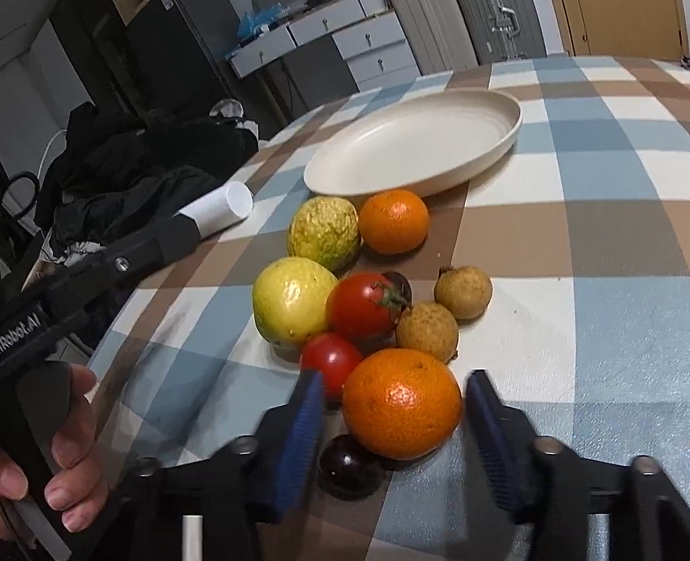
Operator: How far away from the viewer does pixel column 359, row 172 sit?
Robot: Estimated at 322mm.
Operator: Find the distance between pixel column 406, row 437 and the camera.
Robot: Looks like 105mm.
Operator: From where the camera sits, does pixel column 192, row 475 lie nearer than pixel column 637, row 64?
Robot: Yes
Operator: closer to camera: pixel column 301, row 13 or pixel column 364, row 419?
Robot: That would be pixel column 364, row 419.
